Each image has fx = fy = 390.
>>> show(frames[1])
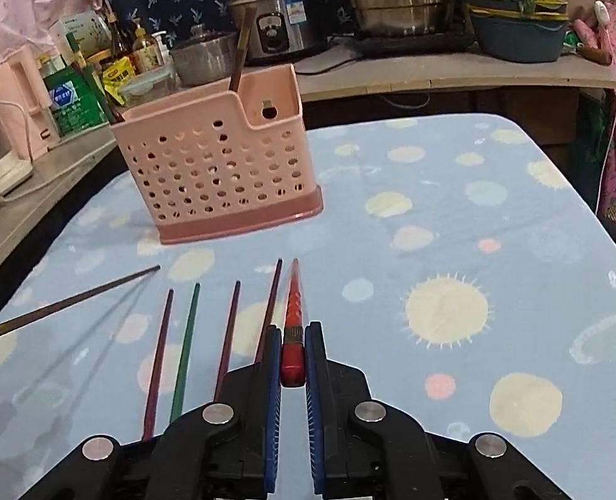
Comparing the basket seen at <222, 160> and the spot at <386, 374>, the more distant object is the basket seen at <222, 160>.
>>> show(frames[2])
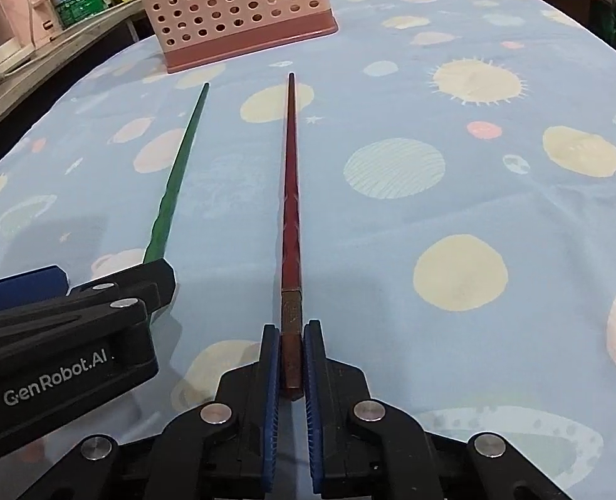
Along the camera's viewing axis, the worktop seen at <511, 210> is 5.8 in out.
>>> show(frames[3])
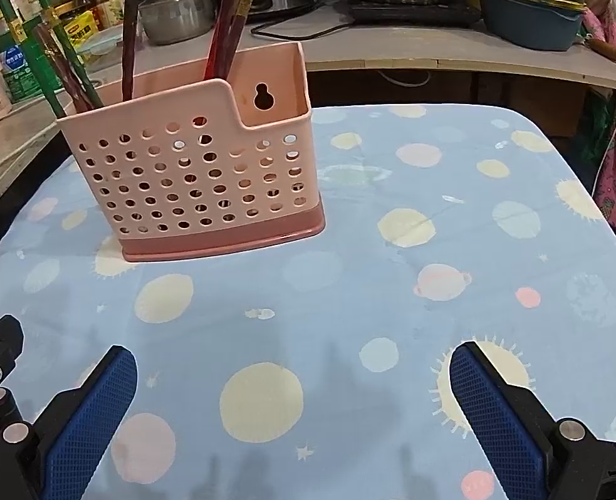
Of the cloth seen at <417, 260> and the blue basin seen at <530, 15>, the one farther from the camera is the blue basin.
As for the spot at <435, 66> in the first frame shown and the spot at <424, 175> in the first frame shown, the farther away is the spot at <435, 66> in the first frame shown.
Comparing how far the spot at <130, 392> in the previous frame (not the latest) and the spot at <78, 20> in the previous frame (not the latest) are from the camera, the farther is the spot at <78, 20> in the previous frame (not the latest).
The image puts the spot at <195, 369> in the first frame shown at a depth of 10.6 in.
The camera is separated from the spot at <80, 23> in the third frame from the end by 37.7 in.
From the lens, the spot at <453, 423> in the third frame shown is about 7.9 in away.
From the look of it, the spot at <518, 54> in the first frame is 25.4 in from the camera.
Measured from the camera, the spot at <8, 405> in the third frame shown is 3.1 in away.
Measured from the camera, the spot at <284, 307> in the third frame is 10.8 in away.
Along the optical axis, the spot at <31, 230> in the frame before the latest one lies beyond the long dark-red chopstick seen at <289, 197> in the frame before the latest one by 1.9 in.
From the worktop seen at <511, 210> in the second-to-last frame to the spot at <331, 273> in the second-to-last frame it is 3.2 in.
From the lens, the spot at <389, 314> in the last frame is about 10.2 in away.
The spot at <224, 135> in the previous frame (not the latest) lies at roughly 9.4 in from the camera.
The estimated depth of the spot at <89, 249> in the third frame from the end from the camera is 17.5 in.
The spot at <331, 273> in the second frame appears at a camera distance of 5.8 in.
